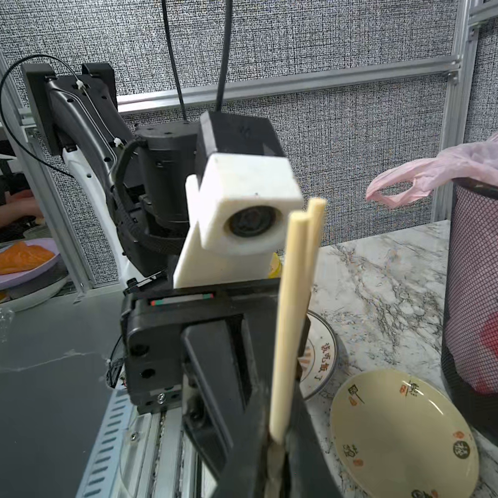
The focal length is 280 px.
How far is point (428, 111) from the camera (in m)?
0.77
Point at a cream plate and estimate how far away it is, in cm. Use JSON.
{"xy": [404, 443], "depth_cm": 32.1}
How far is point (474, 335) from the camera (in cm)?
29.7
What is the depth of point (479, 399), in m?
0.32
